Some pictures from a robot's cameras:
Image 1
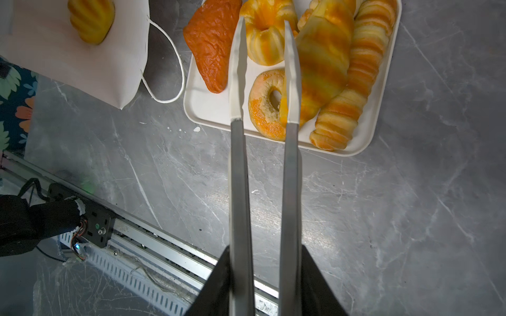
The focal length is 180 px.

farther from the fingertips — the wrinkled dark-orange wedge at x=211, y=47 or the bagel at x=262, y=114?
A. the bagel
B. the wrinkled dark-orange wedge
B. the wrinkled dark-orange wedge
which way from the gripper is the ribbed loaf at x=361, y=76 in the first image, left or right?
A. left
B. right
B. right
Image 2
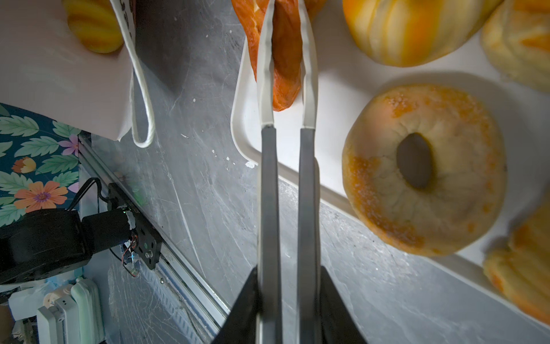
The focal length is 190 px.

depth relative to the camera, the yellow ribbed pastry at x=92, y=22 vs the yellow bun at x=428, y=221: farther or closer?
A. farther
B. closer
A. farther
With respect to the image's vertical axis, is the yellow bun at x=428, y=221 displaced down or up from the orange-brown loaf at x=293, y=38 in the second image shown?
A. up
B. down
B. down
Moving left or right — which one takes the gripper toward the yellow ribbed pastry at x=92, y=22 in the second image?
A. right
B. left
B. left
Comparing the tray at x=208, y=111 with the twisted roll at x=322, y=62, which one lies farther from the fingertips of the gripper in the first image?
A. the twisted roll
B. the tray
B. the tray
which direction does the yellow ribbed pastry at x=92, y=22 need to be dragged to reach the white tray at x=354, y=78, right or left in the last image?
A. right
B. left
A. right
